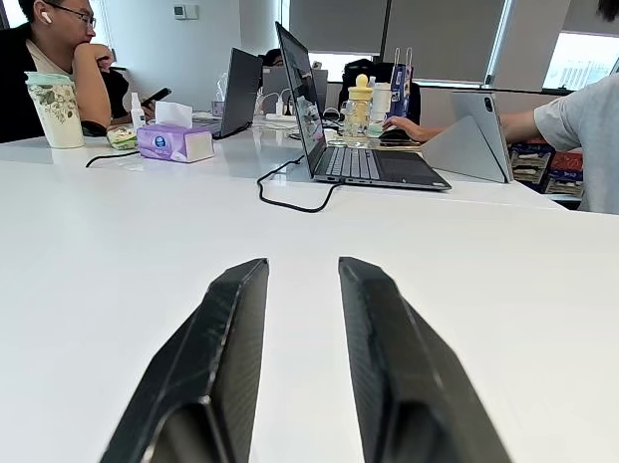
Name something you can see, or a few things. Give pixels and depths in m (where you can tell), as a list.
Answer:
- propped tablet [468, 140]
- purple tissue box [174, 142]: 0.621 m
- black cable [289, 206]
- open laptop [368, 163]: 0.677 m
- patterned cup [53, 111]: 0.652 m

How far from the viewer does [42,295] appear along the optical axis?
23.6cm

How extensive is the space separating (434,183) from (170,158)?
20.66 inches

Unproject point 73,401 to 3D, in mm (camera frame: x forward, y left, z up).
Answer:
(158, 128, -92)

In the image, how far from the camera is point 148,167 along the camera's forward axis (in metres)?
0.586

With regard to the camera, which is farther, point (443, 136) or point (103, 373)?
point (443, 136)

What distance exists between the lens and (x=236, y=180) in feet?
1.783

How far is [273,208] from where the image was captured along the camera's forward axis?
0.432m

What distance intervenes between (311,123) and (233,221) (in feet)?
1.170

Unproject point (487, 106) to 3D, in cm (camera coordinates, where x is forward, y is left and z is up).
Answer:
(59.1, -33.9, 23.8)

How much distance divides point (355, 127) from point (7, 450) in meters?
0.966

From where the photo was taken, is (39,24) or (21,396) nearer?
(21,396)

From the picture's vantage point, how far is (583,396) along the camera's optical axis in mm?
182

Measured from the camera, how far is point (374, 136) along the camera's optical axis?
3.619 feet

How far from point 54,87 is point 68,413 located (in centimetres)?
74.5

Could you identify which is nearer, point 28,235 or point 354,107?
point 28,235

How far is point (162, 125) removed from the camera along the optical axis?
2.116 feet

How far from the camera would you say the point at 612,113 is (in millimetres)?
673
